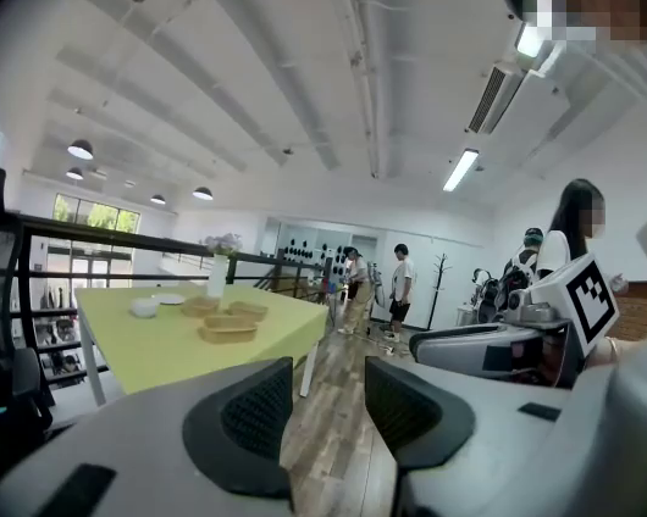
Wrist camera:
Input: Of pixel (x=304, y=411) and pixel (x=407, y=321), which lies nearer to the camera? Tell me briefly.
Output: Pixel (x=304, y=411), by the look of it.
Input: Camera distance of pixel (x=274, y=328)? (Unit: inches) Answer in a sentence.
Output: The camera is 27.6in from pixel (x=274, y=328).
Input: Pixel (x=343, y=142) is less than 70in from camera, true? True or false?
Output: false
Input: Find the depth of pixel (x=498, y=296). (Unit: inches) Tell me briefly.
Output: Depth: 54.8in.
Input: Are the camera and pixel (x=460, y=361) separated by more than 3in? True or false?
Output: true
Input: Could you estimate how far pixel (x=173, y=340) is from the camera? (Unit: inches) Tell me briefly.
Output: 16.0in from the camera.
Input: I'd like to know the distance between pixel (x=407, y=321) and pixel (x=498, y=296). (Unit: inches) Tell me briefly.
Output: Just about 97.7in.
